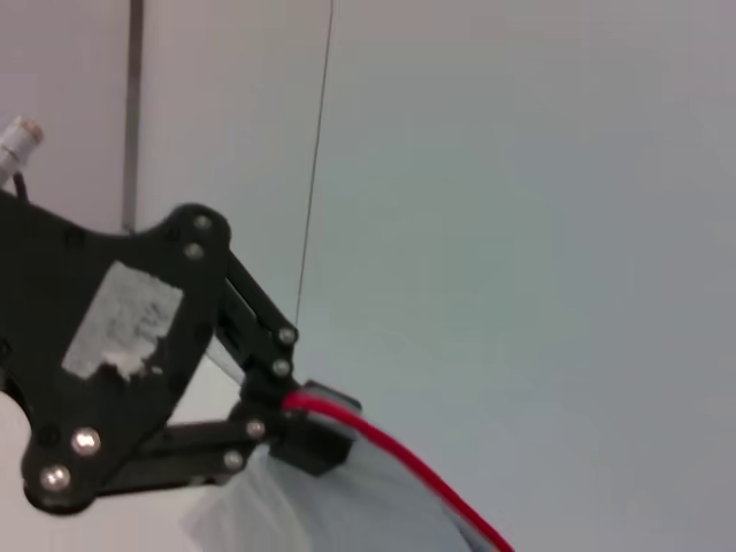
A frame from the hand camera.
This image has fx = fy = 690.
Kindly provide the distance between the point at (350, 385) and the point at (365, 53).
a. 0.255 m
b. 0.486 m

a.

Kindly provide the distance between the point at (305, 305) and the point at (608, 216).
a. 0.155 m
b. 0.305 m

b.

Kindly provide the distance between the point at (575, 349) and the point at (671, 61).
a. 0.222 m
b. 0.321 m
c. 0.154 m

c.

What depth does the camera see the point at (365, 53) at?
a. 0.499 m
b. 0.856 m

a.

